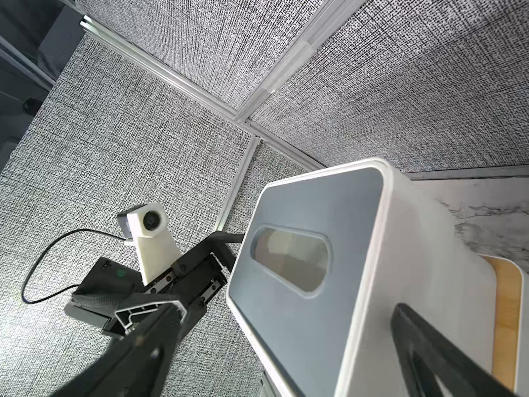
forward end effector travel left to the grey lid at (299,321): 2.1cm
